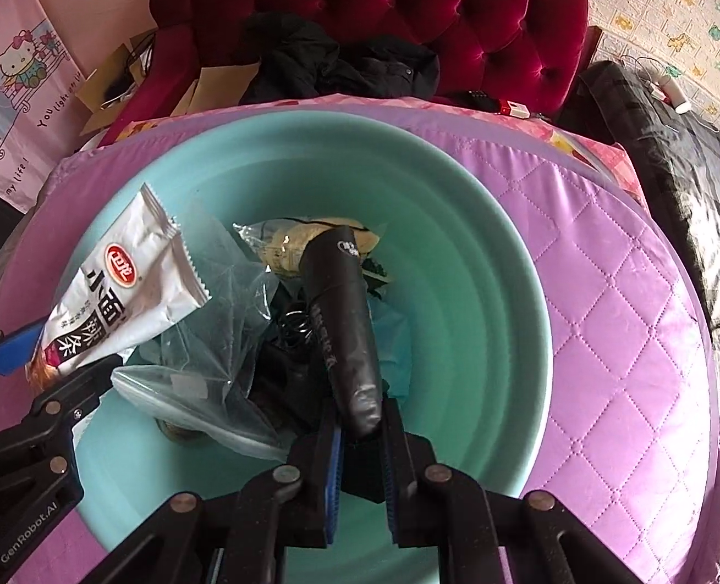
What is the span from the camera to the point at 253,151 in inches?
7.47

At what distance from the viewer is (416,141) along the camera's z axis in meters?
0.16

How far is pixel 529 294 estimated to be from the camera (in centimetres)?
13.1

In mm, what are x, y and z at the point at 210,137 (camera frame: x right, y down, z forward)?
(-91, -97, 178)

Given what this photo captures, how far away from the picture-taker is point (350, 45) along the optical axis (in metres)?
0.69

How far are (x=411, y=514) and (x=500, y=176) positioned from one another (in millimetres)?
278

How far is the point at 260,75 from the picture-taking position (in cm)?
66.4

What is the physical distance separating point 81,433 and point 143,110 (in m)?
0.89

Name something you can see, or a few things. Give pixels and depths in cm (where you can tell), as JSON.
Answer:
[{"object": "black rolled pouch", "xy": [342, 319], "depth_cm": 11.2}, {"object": "crinkly clear plastic bag", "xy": [213, 380]}, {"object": "pale yellow packet", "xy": [307, 240]}]

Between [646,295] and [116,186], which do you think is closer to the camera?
[646,295]

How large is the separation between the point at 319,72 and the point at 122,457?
2.632 feet

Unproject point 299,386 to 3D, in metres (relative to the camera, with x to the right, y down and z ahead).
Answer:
(-0.029, 0.045, 0.157)

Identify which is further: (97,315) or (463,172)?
(463,172)

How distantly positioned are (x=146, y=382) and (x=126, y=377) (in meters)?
0.01

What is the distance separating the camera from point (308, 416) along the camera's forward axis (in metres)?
0.15

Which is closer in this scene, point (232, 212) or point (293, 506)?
point (293, 506)

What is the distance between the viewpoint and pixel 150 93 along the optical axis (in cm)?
67.8

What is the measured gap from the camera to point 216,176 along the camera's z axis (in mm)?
194
